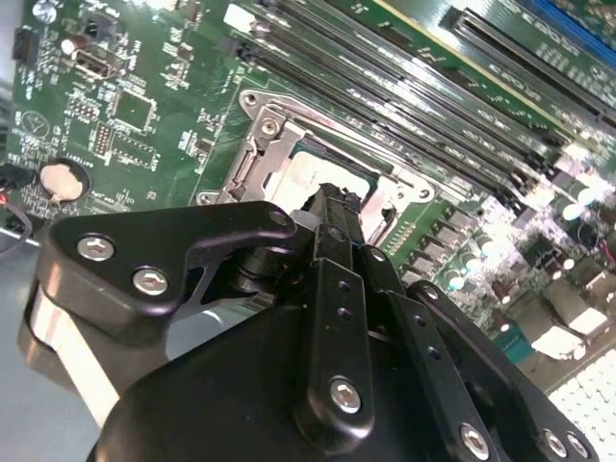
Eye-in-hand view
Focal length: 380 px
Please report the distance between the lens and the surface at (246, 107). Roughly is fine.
17 centimetres.
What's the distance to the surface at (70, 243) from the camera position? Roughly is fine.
7 centimetres.
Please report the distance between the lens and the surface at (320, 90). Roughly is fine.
16 centimetres.
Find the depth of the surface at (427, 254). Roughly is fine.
20 centimetres.
